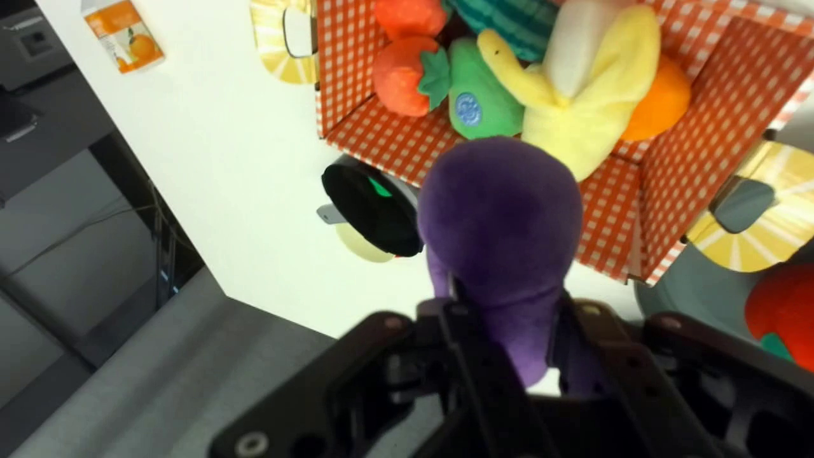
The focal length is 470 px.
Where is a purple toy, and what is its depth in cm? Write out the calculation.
Position in the image: (503, 203)
Edge pixels: (421, 237), (566, 274)
Apparent size = √((566 − 421)² + (274 − 237)²) = 150 px
Actual size ≈ 4.2 cm
Distance = focal length × actual size ÷ apparent size = 470 × 4.2 ÷ 150 = 13.2 cm
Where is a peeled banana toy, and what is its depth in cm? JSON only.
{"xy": [572, 120], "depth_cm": 25.0}
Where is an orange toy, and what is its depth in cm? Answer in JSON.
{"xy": [665, 105], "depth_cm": 27.7}
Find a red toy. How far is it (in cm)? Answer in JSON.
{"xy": [786, 312], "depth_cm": 31.3}
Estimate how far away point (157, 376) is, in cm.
149.4
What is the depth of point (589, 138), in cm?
25.6
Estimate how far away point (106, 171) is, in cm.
261.1
